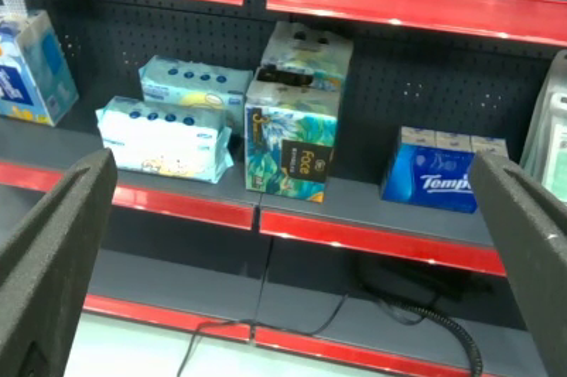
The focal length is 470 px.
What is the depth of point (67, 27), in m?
0.881
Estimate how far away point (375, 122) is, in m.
0.896
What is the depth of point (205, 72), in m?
0.830
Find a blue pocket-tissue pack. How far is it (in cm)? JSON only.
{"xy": [2, 34], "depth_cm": 71.7}
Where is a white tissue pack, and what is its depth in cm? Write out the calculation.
Position in the image: (166, 139)
Edges: (101, 130), (227, 148)
Apparent size = √((227 - 101)² + (148 - 130)²) = 127 px
Real size ≈ 19.9 cm
Depth = focal length · real size / apparent size = 470 · 19.9 / 127 = 73.6 cm
